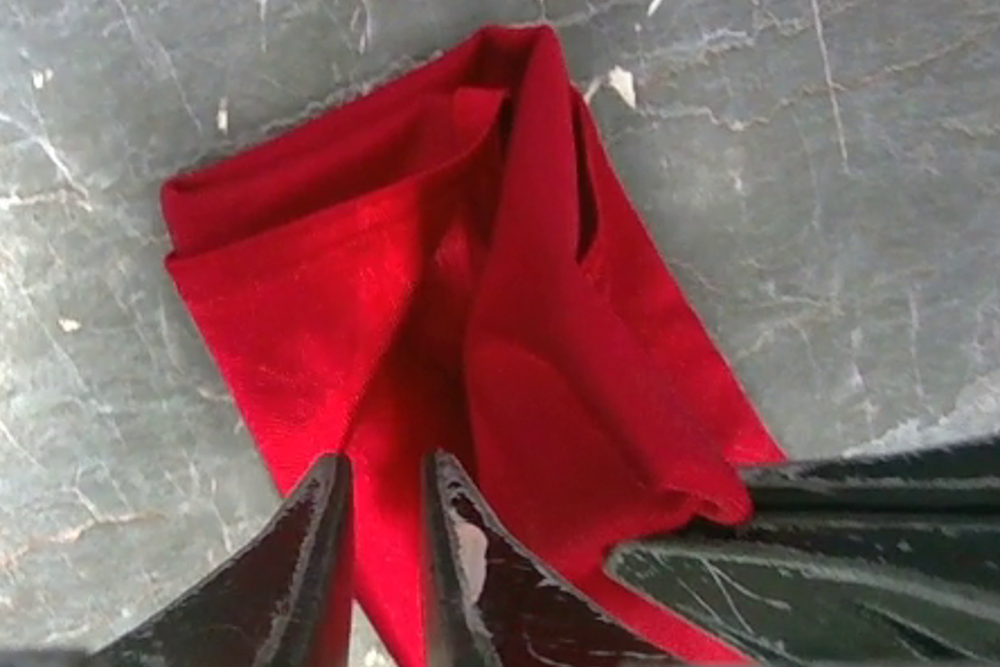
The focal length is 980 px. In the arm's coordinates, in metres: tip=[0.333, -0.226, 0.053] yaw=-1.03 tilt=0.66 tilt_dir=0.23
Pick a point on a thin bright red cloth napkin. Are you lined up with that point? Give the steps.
Thin bright red cloth napkin: at (424, 280)
Spot straight below the gripper: (346, 418)
Gap right in the picture ≈ 0.012 m
Gap up in the picture ≈ 0.026 m
Picture right, in the arm's axes = (cos(yaw), sin(yaw)) = (cos(-1.03), sin(-1.03)) = (0.515, -0.857)
Picture up, in the arm's axes = (-sin(yaw), cos(yaw)) = (0.857, 0.515)
Move = gap right * picture right + gap up * picture up = 0.012 * (0.515, -0.857) + 0.026 * (0.857, 0.515) = (0.028, 0.003) m
New position = tip + move = (0.333, -0.226) + (0.028, 0.003) = (0.361, -0.223) m
Distance to move = sqrt(0.028^2 + 0.003^2) = 0.028 m
Lined up (within 0.02 m)? 0.028 >= 0.02, so no
